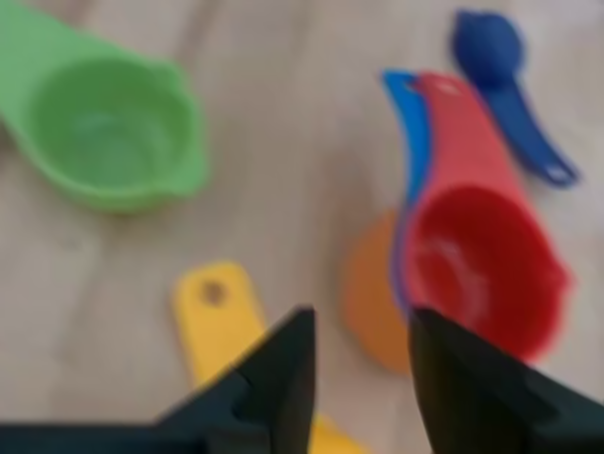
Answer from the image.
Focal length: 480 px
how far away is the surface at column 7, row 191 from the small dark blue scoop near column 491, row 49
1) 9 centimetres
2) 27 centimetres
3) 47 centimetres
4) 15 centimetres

2) 27 centimetres

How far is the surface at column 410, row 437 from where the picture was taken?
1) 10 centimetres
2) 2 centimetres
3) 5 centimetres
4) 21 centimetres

4) 21 centimetres

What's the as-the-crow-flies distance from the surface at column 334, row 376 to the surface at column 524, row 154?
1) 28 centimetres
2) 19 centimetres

2) 19 centimetres

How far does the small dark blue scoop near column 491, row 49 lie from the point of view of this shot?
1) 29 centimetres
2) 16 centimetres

1) 29 centimetres

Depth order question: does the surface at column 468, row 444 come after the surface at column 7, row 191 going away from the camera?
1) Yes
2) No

2) No

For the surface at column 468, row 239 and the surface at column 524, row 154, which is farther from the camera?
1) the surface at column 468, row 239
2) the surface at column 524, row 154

2) the surface at column 524, row 154

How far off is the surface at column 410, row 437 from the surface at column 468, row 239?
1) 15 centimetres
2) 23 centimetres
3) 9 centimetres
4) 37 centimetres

3) 9 centimetres

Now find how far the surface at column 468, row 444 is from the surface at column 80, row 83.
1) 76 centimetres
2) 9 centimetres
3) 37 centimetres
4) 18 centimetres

4) 18 centimetres

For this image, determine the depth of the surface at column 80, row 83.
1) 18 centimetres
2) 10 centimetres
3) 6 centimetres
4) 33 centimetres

1) 18 centimetres

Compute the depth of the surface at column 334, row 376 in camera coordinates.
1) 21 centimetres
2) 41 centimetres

1) 21 centimetres

